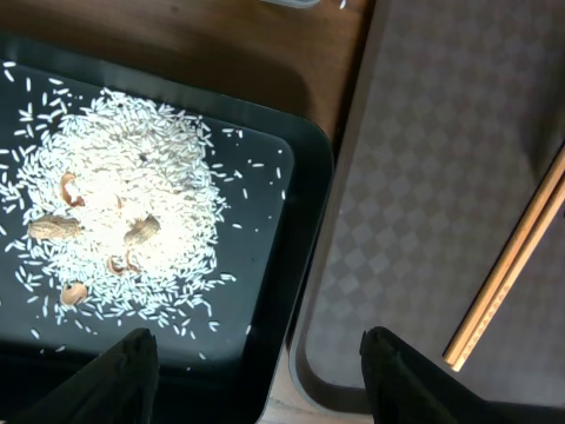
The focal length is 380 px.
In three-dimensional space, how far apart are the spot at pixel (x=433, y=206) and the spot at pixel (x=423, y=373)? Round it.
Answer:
21 centimeters.
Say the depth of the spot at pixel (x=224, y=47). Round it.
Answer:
22 centimeters.
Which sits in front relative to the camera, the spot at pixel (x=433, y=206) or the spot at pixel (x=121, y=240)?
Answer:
The spot at pixel (x=121, y=240).
